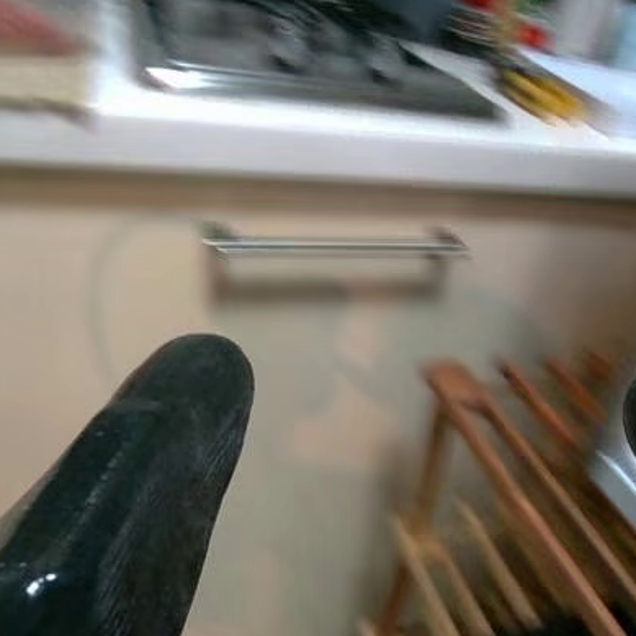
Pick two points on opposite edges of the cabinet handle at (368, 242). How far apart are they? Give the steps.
Physical span ≈ 19.4 cm
Opposite edges: (203, 241), (463, 243)
Apparent span = √((463 − 203)² + (243 − 241)²) = 260 px
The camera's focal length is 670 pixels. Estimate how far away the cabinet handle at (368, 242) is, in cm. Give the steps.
Depth = focal length × physical span / apparent span = 670 × 19.4 / 260 = 50.0 cm
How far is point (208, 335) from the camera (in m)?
0.097
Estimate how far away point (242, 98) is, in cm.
43.9
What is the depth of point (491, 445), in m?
0.468
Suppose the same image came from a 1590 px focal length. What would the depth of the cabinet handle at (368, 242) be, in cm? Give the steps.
Depth = focal length × physical span / apparent span = 1590 × 19.4 / 260 = 118.6 cm
